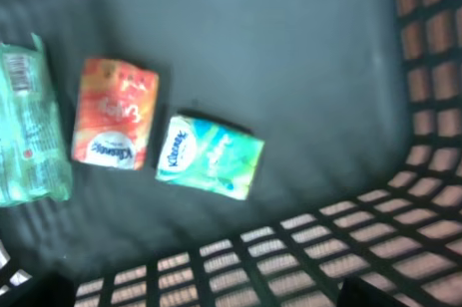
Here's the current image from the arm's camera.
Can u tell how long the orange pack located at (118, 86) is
It's 7.7 cm long.
